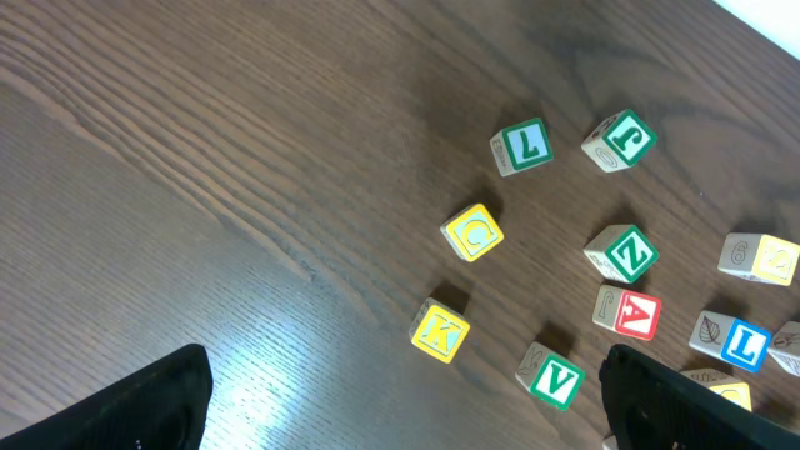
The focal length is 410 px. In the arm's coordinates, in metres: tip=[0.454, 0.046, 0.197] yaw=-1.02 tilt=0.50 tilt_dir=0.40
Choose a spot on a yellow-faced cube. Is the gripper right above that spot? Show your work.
Yellow-faced cube: pixel (470, 230)
Where the gripper would land: (378, 282)
Error right in the image ≈ 0.059 m
Error up in the image ≈ 0.037 m
Image right, in the arm's axes = (cos(yaw), sin(yaw)) = (cos(-1.02), sin(-1.02)) = (0.523, -0.852)
Image up, in the arm's axes = (-sin(yaw), cos(yaw)) = (0.852, 0.523)
Move = error right · image right + error up · image up = 0.059 · (0.523, -0.852) + 0.037 · (0.852, 0.523) = (0.062, -0.031) m
Goal = tip + move = (0.454, 0.046) + (0.062, -0.031) = (0.516, 0.015) m
Length of the move = √(0.062² + (-0.031)²) = 0.069 m
Lined up (within 0.02 m)? 0.069 ≥ 0.02, so no
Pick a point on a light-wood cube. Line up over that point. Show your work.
Light-wood cube: pixel (759, 256)
Where the gripper would land: (378, 282)
Error right in the image ≈ 0.264 m
Error up in the image ≈ 0.021 m
Image right, in the arm's axes = (cos(yaw), sin(yaw)) = (cos(-1.02), sin(-1.02)) = (0.523, -0.852)
Image up, in the arm's axes = (-sin(yaw), cos(yaw)) = (0.852, 0.523)
Move = error right · image right + error up · image up = 0.264 · (0.523, -0.852) + 0.021 · (0.852, 0.523) = (0.156, -0.214) m
Goal = tip + move = (0.454, 0.046) + (0.156, -0.214) = (0.610, -0.168) m
Length of the move = √(0.156² + (-0.214)²) = 0.265 m
Lined up to begin with (within 0.02 m)? 0.265 ≥ 0.02, so no
